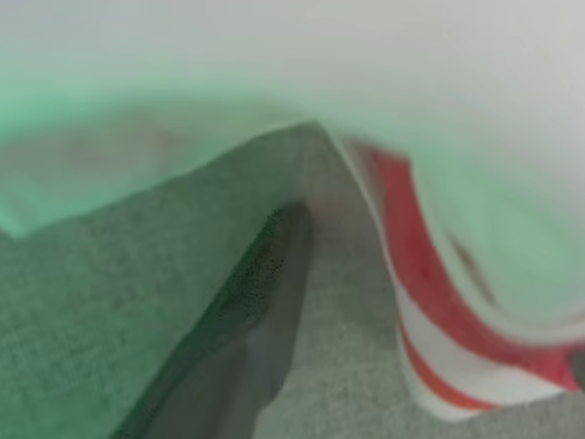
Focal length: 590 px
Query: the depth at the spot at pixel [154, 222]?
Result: approx. 4 inches
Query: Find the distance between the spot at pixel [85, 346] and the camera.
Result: approx. 4 inches
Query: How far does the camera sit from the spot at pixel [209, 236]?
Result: approx. 4 inches
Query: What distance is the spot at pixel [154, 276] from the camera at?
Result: approx. 4 inches
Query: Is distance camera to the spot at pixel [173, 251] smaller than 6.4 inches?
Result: yes
